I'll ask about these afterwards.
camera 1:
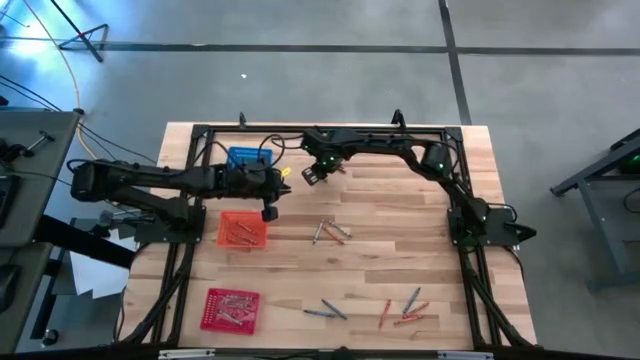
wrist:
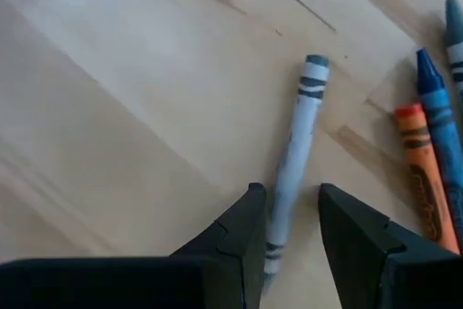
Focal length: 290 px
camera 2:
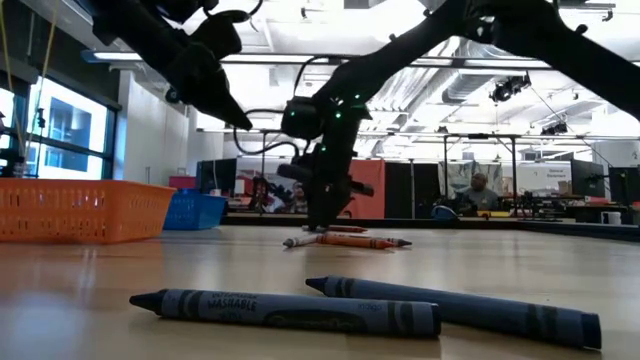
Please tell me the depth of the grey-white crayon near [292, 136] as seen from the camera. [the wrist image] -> The camera is 105 mm from the grey-white crayon near [292, 136].
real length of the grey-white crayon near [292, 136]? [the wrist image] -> I'd guess 89 mm.
